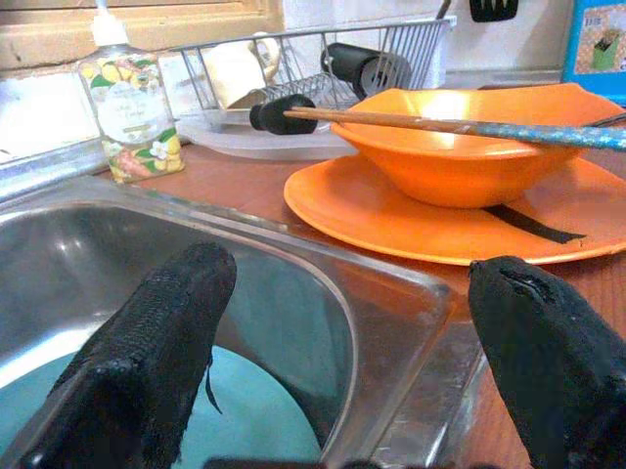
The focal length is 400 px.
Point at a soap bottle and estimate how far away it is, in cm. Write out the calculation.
Pixel: (120, 75)
Edge pixels: (90, 103), (163, 83)
Apparent size = √((163 − 90)² + (103 − 83)²) = 76 px
Physical size ≈ 7.0 cm
Distance = focal length × physical size ÷ apparent size = 400 × 7.0 ÷ 76 = 36.8 cm
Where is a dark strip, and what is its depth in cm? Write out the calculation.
Pixel: (503, 212)
Edge pixels: (487, 208), (571, 239)
Apparent size = √((571 − 487)² + (239 − 208)²) = 90 px
Physical size ≈ 5.2 cm
Distance = focal length × physical size ÷ apparent size = 400 × 5.2 ÷ 90 = 23.1 cm
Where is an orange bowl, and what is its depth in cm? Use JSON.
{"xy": [464, 171], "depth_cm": 21.2}
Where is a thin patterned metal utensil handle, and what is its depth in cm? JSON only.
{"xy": [590, 137], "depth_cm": 17.4}
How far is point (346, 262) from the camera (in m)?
0.228
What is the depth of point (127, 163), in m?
0.403
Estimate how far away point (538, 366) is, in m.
0.071
